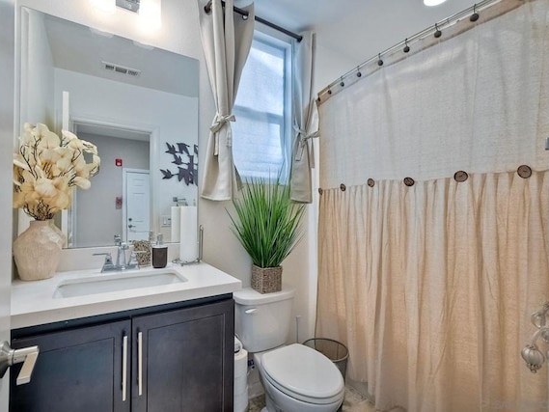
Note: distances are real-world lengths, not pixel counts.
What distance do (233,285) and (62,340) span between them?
23.3 inches

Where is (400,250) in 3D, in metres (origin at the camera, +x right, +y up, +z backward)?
(0.67, -0.23, -1.45)

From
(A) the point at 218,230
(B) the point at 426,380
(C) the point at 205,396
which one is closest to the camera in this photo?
(C) the point at 205,396

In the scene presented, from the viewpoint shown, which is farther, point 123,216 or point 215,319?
point 123,216

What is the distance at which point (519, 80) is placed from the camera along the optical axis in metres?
1.04

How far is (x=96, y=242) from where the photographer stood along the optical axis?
1.36 meters

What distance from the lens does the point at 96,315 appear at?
89 centimetres

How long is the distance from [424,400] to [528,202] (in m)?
1.01

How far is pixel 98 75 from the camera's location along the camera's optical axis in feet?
4.52

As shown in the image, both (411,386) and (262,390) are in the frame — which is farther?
(262,390)

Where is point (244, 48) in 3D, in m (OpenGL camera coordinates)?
(-0.19, 0.97, -1.67)

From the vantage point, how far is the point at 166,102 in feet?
5.07

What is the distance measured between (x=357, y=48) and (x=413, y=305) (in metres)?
1.89

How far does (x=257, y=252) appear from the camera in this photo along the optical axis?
5.53 ft

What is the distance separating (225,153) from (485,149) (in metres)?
1.24

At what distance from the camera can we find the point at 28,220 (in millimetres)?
1228

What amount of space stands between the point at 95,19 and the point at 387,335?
89.4 inches

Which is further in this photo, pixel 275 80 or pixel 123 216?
pixel 275 80

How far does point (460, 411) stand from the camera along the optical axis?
4.06ft

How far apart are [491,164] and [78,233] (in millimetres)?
1885

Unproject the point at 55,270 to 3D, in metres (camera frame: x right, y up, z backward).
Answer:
(-0.99, -0.29, -1.20)

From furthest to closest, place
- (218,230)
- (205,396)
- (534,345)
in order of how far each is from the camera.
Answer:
(218,230) → (205,396) → (534,345)

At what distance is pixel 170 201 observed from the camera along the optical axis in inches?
60.8
